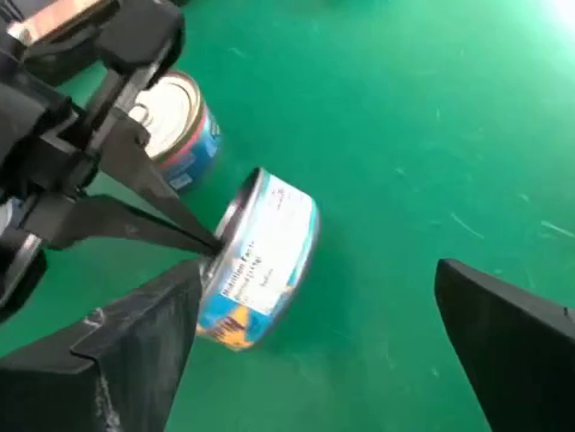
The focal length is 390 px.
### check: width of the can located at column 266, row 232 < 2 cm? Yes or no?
No.

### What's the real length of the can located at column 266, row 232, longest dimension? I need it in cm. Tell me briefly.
close to 8.1 cm

